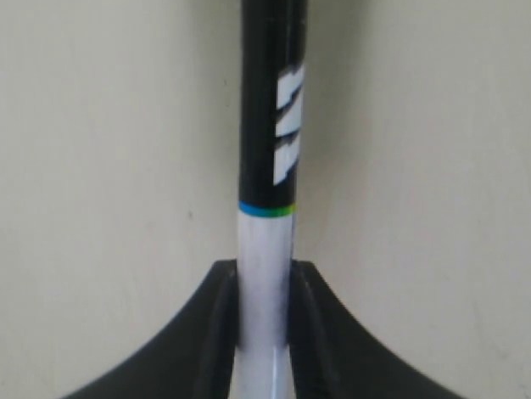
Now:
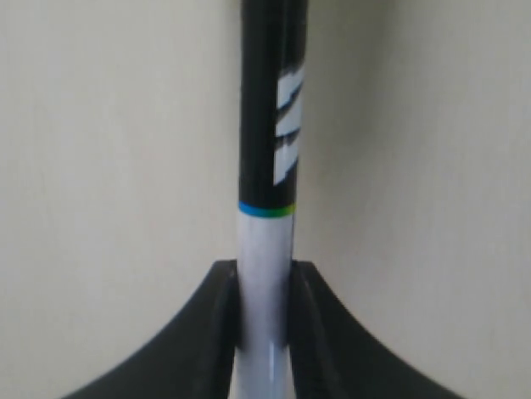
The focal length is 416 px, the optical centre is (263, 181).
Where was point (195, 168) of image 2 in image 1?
out of view
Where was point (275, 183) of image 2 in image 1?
moved
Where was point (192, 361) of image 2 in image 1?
on the gripper
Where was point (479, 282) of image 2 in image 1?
out of view
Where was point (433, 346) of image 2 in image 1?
out of view
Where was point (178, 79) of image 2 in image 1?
out of view
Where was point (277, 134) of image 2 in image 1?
moved
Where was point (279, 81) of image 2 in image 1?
moved
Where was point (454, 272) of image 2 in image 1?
out of view
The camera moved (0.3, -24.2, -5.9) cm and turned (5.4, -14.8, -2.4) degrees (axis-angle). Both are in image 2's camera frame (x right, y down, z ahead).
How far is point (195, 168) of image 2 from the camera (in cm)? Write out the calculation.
Match in image 1: out of view, so can't triangulate
Estimated depth ≈ 16.3 cm
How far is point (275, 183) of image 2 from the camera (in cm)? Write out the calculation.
Match in image 1: it moved, so can't triangulate
Estimated depth ≈ 9.2 cm
